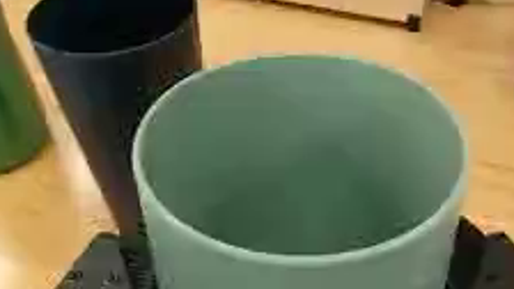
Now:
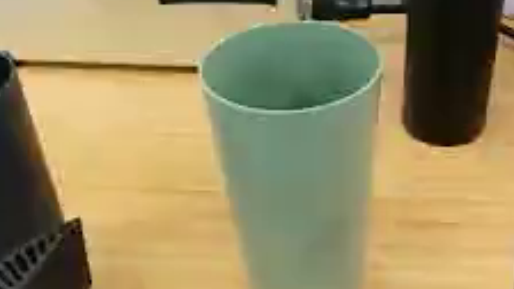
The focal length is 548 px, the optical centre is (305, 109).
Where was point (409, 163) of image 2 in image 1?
out of view
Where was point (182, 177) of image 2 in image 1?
hidden
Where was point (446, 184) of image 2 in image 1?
out of view
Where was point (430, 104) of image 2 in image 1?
out of view
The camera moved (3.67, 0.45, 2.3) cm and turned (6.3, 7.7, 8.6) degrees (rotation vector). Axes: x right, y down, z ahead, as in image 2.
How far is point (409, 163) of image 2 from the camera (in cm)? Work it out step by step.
In image 1: out of view, so can't triangulate
Estimated depth: about 43.6 cm
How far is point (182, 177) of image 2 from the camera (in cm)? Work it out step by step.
In image 1: hidden, so can't triangulate
Estimated depth: about 43.1 cm
